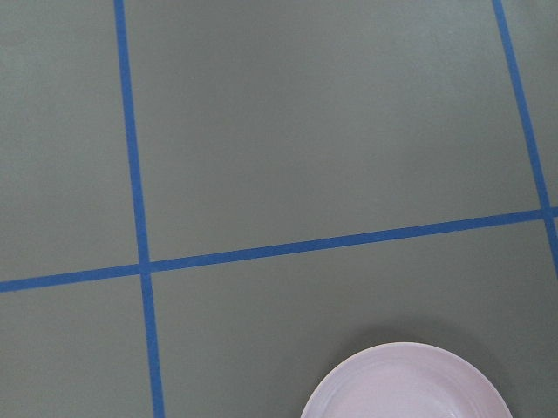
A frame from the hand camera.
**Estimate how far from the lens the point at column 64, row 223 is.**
396 millimetres

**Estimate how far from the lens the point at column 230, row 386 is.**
379 millimetres

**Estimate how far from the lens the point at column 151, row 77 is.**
418 millimetres

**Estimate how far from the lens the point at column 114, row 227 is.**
396 millimetres

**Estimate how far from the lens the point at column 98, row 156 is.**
406 millimetres

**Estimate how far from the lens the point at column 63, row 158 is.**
405 millimetres

